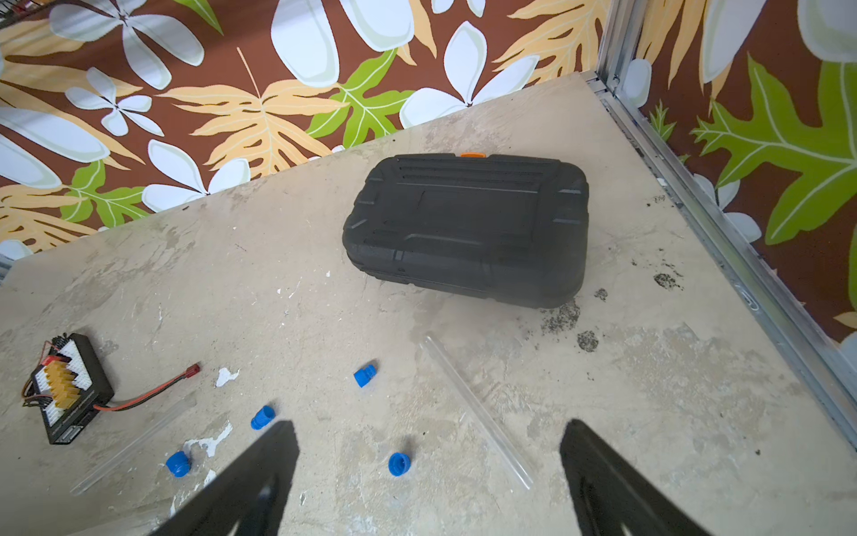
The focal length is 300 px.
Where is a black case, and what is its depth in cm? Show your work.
Position in the image: (468, 232)
Endpoints: (351, 212), (587, 238)
Span in the image = sqrt((587 - 351)^2 + (238 - 212)^2) = 237 px
Actual span ≈ 24.0 cm
Depth = focal length * actual span / span in the image = 300 * 24.0 / 237 = 30.4 cm
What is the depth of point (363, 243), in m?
0.316
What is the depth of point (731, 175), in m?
0.335
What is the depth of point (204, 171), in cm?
52.8
